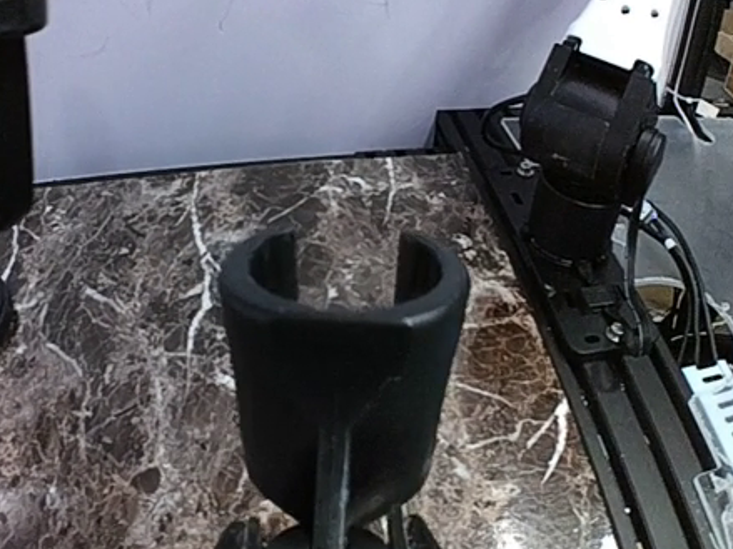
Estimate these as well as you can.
30 cm — is point (212, 90) closer than that to the camera? Answer in JSON.

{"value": false}

Please compute the straight-line distance between point (556, 0) and point (730, 451). In cm, please. Answer in JSON.

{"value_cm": 42.6}

how much further is point (556, 0) than point (20, 382) from the cam
In cm, please. Answer in JSON.

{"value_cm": 18.1}

Does point (682, 261) or point (293, 488) sit farther from the camera? Answer in JSON.

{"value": "point (682, 261)"}

What's the depth of point (730, 451) in this frame in cm? Answer in JSON.

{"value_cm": 28.9}

How far is point (20, 382) to point (293, 488) in cm? Answer in JSON.

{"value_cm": 30.5}

depth from camera for point (9, 171)
In cm, please. Answer in JSON.

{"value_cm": 8.4}

